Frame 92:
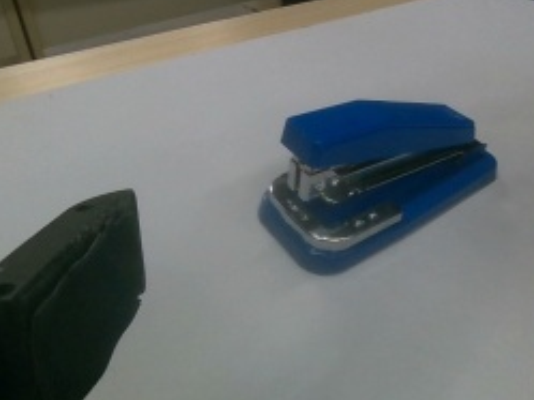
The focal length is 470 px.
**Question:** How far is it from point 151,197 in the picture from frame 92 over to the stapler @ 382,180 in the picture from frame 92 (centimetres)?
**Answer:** 11.6 centimetres.

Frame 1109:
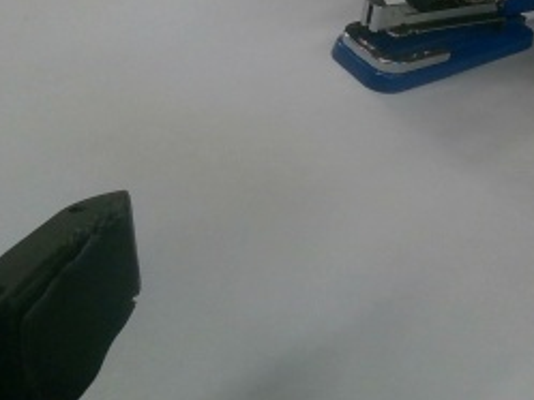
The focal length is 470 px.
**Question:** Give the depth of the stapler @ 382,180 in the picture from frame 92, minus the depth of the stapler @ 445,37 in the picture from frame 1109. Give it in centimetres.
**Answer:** -5.0 centimetres.

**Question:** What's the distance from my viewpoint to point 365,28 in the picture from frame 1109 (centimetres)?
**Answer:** 26.2 centimetres.

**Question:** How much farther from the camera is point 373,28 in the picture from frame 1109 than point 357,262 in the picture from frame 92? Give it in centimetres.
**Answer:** 4.0 centimetres.

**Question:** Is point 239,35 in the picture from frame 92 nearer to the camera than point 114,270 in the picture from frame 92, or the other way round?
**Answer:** Point 114,270 in the picture from frame 92.

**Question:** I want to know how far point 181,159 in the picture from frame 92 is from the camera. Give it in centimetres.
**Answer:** 26.5 centimetres.

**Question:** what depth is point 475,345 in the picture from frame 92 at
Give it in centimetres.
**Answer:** 17.8 centimetres.

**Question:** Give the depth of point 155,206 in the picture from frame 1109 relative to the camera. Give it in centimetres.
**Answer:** 19.3 centimetres.

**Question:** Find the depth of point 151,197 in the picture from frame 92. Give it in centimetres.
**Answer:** 24.2 centimetres.

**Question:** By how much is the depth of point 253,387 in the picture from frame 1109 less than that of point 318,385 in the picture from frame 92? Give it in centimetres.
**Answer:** 2.3 centimetres.

